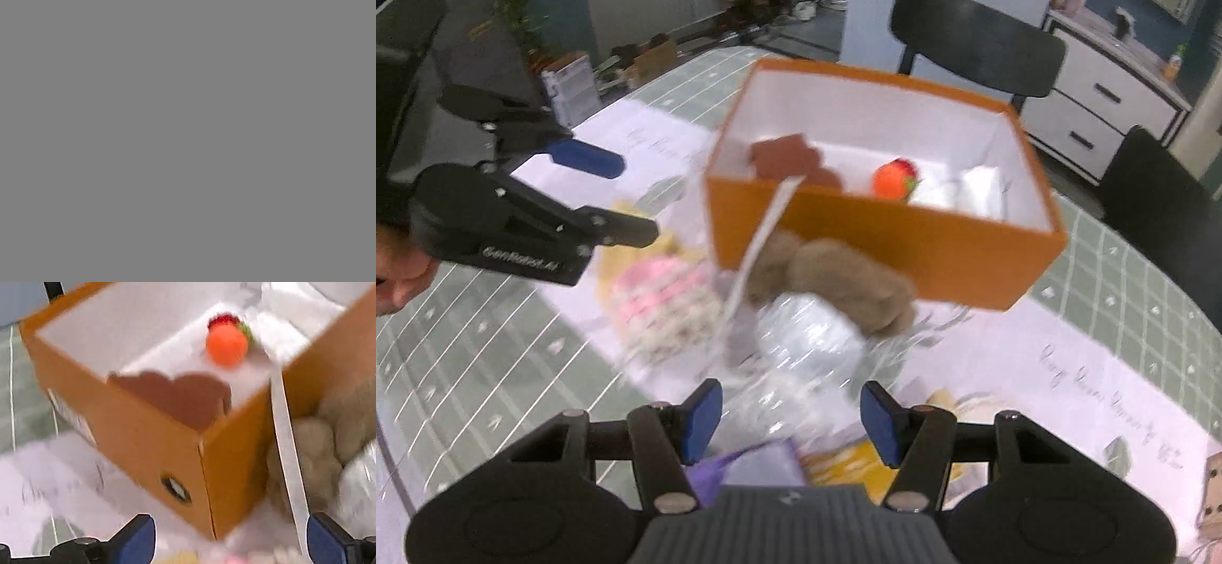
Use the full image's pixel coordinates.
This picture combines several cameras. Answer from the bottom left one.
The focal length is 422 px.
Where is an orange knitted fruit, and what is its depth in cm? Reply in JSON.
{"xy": [227, 343], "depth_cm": 39.8}
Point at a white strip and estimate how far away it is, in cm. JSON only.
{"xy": [290, 462], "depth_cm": 24.6}
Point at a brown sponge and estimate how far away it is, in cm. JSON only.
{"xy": [177, 393], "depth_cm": 35.4}
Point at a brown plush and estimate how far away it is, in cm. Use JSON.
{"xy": [363, 412], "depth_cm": 24.0}
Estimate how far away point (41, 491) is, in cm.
33.1
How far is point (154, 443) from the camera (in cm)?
24.9
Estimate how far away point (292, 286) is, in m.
0.417
